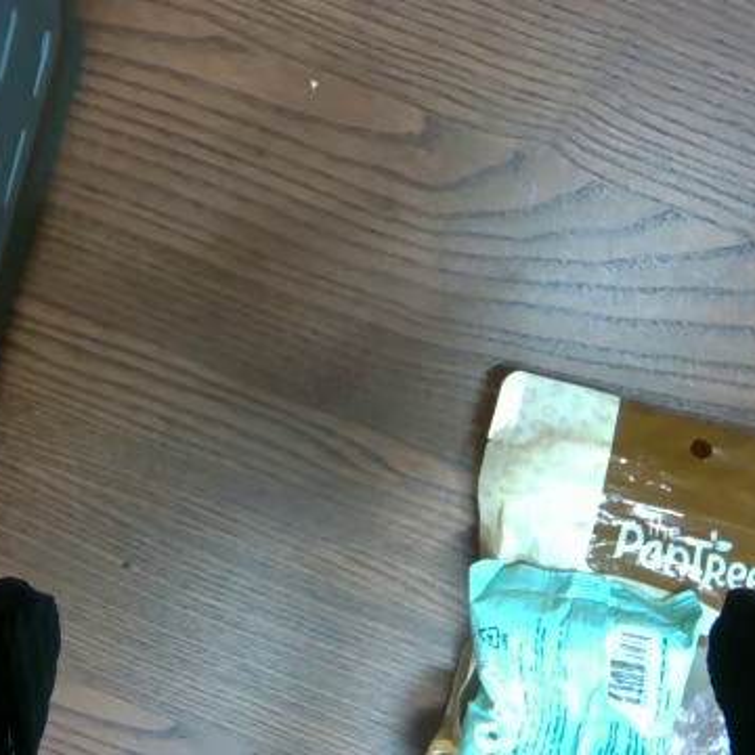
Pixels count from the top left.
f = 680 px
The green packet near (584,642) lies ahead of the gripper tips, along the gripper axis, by 10.1 cm.
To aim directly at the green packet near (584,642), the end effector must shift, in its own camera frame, down.
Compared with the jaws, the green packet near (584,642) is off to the right.
